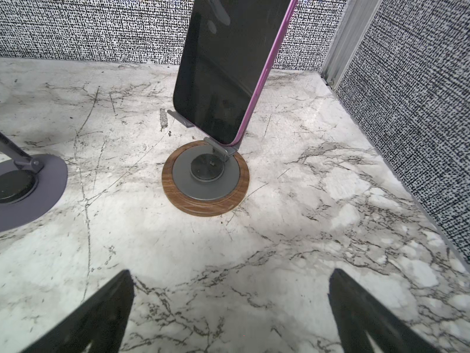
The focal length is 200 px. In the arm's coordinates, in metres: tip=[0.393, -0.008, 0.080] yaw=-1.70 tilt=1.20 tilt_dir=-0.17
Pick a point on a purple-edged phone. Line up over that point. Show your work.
Purple-edged phone: pixel (224, 70)
Going straight down, the gripper lands at: (219, 308)
Error right in the picture ≈ -0.006 m (as if seen from straight overhead; perspective puts the point's pixel right of the landing spot)
Error up in the picture ≈ 0.114 m
Picture right, in the arm's axes = (cos(yaw), sin(yaw)) = (cos(-1.70), sin(-1.70)) = (-0.129, -0.992)
Picture up, in the arm's axes = (-sin(yaw), cos(yaw)) = (0.992, -0.129)
Move = error right × picture right + error up × picture up = -0.006 × (-0.129, -0.992) + 0.114 × (0.992, -0.129) = (0.114, -0.009) m
Target = tip + move = (0.393, -0.008) + (0.114, -0.009) = (0.507, -0.017) m
Length of the move = √(0.114² + (-0.009)²) = 0.114 m
Lined up before the move (within 0.02 m)? 0.114 ≥ 0.02, so no
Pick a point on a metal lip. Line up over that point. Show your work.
Metal lip: pixel (228, 151)
Going straight down, the gripper lands at: (219, 308)
Error right in the picture ≈ 0.001 m
Error up in the picture ≈ 0.087 m
Picture right, in the arm's axes = (cos(yaw), sin(yaw)) = (cos(-1.70), sin(-1.70)) = (-0.129, -0.992)
Picture up, in the arm's axes = (-sin(yaw), cos(yaw)) = (0.992, -0.129)
Move = error right × picture right + error up × picture up = 0.001 × (-0.129, -0.992) + 0.087 × (0.992, -0.129) = (0.086, -0.012) m
Target = tip + move = (0.393, -0.008) + (0.086, -0.012) = (0.479, -0.020) m
Length of the move = √(0.086² + (-0.012)²) = 0.087 m
Lined up before the move (within 0.02 m)? 0.087 ≥ 0.02, so no
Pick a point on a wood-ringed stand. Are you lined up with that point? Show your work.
Wood-ringed stand: pixel (204, 183)
Going straight down, the gripper lands at: (219, 308)
Error right in the picture ≈ -0.018 m
Error up in the picture ≈ 0.099 m
Picture right, in the arm's axes = (cos(yaw), sin(yaw)) = (cos(-1.70), sin(-1.70)) = (-0.129, -0.992)
Picture up, in the arm's axes = (-sin(yaw), cos(yaw)) = (0.992, -0.129)
Move = error right × picture right + error up × picture up = -0.018 × (-0.129, -0.992) + 0.099 × (0.992, -0.129) = (0.101, 0.005) m
Target = tip + move = (0.393, -0.008) + (0.101, 0.005) = (0.494, -0.003) m
Length of the move = √(0.101² + 0.005²) = 0.101 m
Lined up (within 0.02 m)? 0.101 ≥ 0.02, so no
